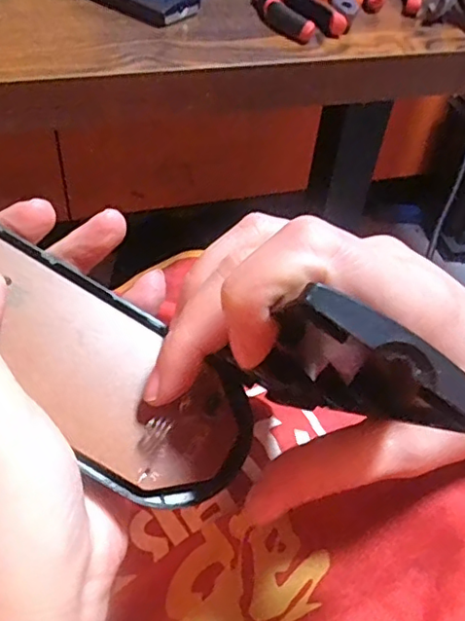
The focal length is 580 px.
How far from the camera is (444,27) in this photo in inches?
21.01

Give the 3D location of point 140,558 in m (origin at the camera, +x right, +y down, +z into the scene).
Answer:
(-0.039, 0.104, 0.243)

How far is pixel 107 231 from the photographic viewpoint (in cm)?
18.1

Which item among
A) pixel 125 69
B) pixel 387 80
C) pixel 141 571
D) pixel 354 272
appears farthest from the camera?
pixel 387 80

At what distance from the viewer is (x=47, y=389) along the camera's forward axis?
165 millimetres

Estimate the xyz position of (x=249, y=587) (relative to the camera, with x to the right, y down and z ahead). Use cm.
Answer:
(0.6, 9.2, 19.2)

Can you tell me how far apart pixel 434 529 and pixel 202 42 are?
40.8 centimetres

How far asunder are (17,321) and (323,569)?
0.126 metres

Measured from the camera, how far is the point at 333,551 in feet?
0.650

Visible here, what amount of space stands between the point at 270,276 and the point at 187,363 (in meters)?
0.041

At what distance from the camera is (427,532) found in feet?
0.594

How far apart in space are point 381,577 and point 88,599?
3.37 inches

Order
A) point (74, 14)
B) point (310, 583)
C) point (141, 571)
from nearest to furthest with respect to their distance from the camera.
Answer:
point (310, 583) → point (141, 571) → point (74, 14)

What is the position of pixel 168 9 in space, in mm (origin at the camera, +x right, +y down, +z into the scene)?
(-51, -241, 473)

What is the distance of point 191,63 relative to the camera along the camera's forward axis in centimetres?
44.3

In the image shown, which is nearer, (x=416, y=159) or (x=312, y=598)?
(x=312, y=598)

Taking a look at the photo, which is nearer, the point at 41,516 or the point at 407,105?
the point at 41,516

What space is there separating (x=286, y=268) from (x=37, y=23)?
1.424 ft

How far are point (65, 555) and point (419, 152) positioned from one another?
1309mm

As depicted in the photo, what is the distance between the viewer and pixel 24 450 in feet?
0.463

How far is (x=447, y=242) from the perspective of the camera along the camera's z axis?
1.416m

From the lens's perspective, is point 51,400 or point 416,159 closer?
point 51,400

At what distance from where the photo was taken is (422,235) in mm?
1438
